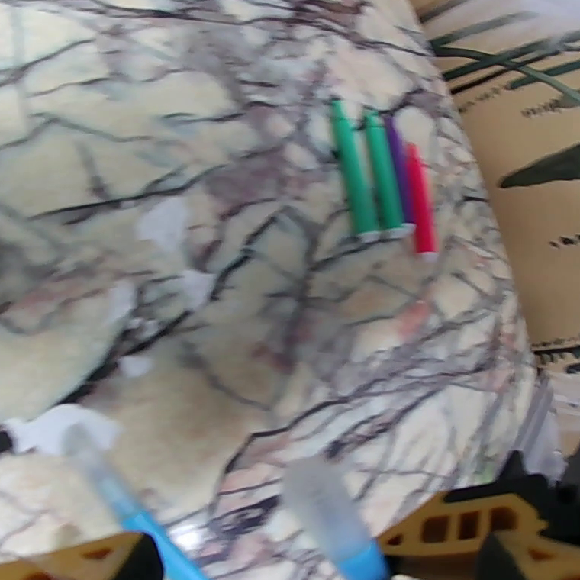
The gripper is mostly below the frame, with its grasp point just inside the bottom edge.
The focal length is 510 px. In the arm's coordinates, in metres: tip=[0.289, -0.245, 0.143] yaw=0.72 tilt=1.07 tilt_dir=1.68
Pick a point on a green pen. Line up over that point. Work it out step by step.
Green pen: pixel (356, 190)
Where the gripper would land: (55, 494)
Offset right in the picture ≈ 0.195 m
Offset up in the picture ≈ 0.218 m
Picture right, in the arm's axes = (cos(yaw), sin(yaw)) = (cos(0.72), sin(0.72)) = (0.752, 0.659)
Picture up, in the arm's axes = (-sin(yaw), cos(yaw)) = (-0.659, 0.752)
Move = offset right * picture right + offset up * picture up = 0.195 * (0.752, 0.659) + 0.218 * (-0.659, 0.752) = (0.003, 0.292) m
New position = tip + move = (0.289, -0.245) + (0.003, 0.292) = (0.292, 0.047) m
Length of the move = sqrt(0.003^2 + 0.292^2) = 0.292 m
Already lined up (within 0.02 m)? 0.292 >= 0.02, so no
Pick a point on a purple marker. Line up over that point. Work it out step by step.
Purple marker: pixel (397, 149)
Where the gripper would land: (55, 494)
Offset right in the picture ≈ 0.255 m
Offset up in the picture ≈ 0.287 m
Picture right, in the arm's axes = (cos(yaw), sin(yaw)) = (cos(0.72), sin(0.72)) = (0.752, 0.659)
Picture up, in the arm's axes = (-sin(yaw), cos(yaw)) = (-0.659, 0.752)
Move = offset right * picture right + offset up * picture up = 0.255 * (0.752, 0.659) + 0.287 * (-0.659, 0.752) = (0.003, 0.384) m
New position = tip + move = (0.289, -0.245) + (0.003, 0.384) = (0.292, 0.139) m
Length of the move = sqrt(0.003^2 + 0.384^2) = 0.384 m
Already lined up (within 0.02 m)? 0.384 >= 0.02, so no
